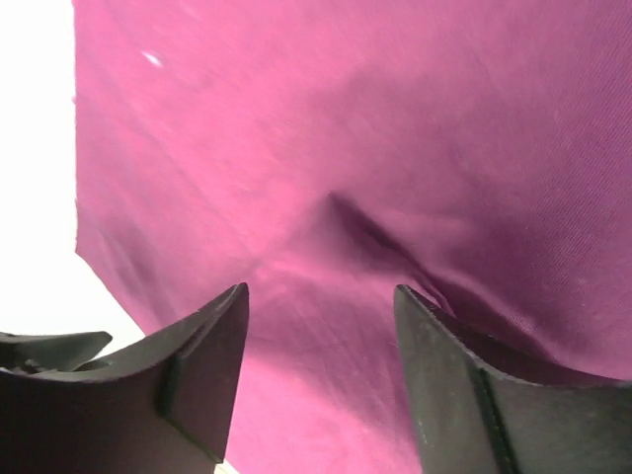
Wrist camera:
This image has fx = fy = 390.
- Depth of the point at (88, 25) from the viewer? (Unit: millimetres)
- 232 mm
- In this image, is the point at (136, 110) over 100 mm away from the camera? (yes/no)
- Yes
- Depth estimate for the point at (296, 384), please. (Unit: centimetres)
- 20.5 cm
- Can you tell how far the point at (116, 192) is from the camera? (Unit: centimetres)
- 32.4 cm
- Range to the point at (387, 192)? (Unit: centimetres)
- 15.8 cm
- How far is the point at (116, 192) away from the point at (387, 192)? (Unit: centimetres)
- 26.2 cm
